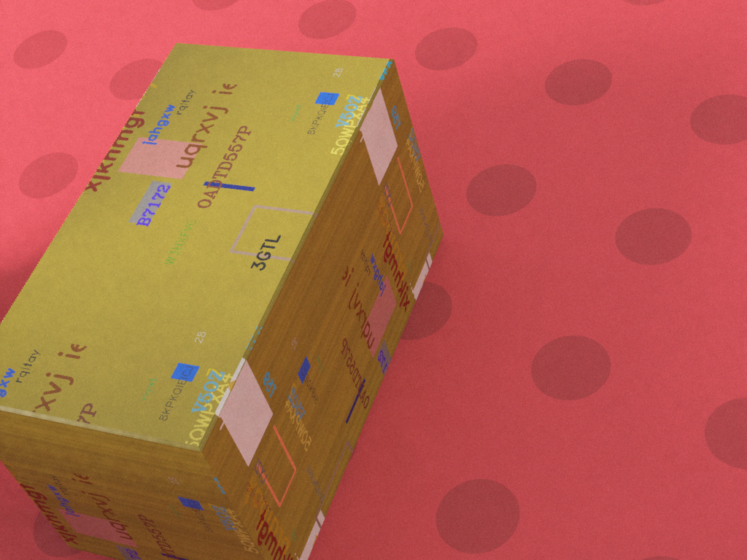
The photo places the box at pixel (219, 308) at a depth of 32.3 cm.
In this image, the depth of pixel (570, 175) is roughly 42.6 cm.
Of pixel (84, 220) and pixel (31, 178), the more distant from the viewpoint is pixel (31, 178).
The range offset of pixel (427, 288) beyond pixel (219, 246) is 7.3 cm.
